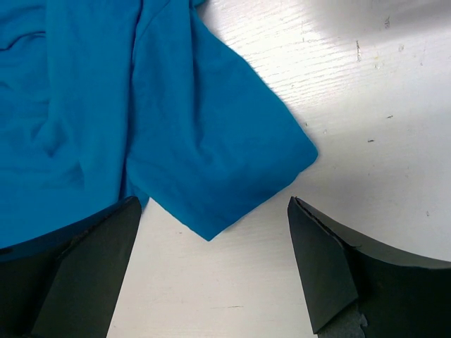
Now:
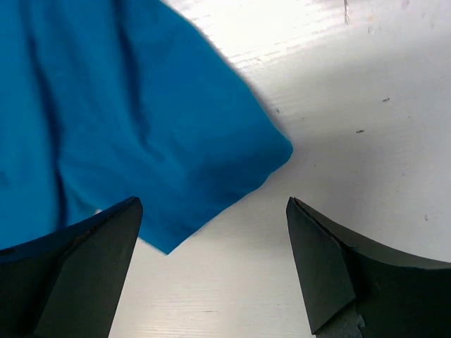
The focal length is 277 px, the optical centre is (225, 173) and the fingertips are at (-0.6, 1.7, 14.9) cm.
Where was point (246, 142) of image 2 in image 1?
[280, 147]
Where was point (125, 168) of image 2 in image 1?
[177, 168]
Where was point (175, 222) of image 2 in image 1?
[216, 215]
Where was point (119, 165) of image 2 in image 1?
[173, 164]
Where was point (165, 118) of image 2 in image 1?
[217, 127]
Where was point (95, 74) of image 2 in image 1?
[170, 91]
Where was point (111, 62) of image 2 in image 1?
[185, 82]
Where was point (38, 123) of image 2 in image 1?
[120, 126]
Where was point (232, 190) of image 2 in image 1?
[265, 188]
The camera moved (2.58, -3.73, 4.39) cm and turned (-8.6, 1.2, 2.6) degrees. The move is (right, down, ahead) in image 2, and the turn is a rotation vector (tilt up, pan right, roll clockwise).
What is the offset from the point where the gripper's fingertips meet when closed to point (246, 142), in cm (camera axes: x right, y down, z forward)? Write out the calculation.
Same point in image 1: (280, 147)
Lens distortion: small
With the camera's turn undone = (280, 147) rotated by (8.6, -1.2, -2.6) degrees = (273, 102)
Parallax in y = 102 - 142 = -40 px
Pixels from centre = 102 - 173 = -71 px
Depth = (focal length * move down - pixels from centre * move ahead) / parallax = (277 * (-3.73) - (-71) * 4.39) / (-40) = (-1033.21 - (-311.69)) / (-40) = -721.52 / (-40) = 18.0 cm
Right of the camera = (x - centre x) * depth / focal length = (246 - 225) * 18.0 / 277 = 1.4 cm
Down from the camera = (y - centre y) * depth / focal length = (142 - 173) * 18.0 / 277 = -2.0 cm
From the fingertips = (right, down, depth) - fingertips = (1.4, -2.0, 18.0) - (-0.6, 1.7, 14.9) = (2.0, -3.7, 3.1) cm
Is that point where the fingertips would close? no
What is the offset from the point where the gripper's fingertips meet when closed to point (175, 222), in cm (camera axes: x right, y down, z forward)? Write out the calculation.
Same point in image 1: (216, 215)
Lens distortion: small
With the camera's turn undone = (216, 215) rotated by (8.6, -1.2, -2.6) degrees = (211, 174)
Parallax in y = 174 - 222 = -48 px
Pixels from centre = 174 - 173 = 1 px
Depth = (focal length * move down - pixels from centre * move ahead) / parallax = (277 * (-3.73) - 1 * 4.39) / (-48) = (-1033.21 - 4.39) / (-48) = -1037.6 / (-48) = 21.6 cm
Right of the camera = (x - centre x) * depth / focal length = (175 - 225) * 21.6 / 277 = -3.9 cm
Down from the camera = (y - centre y) * depth / focal length = (222 - 173) * 21.6 / 277 = 3.8 cm
From the fingertips = (right, down, depth) - fingertips = (-3.9, 3.8, 21.6) - (-0.6, 1.7, 14.9) = (-3.3, 2.1, 6.7) cm
Is that point where the fingertips would close? no
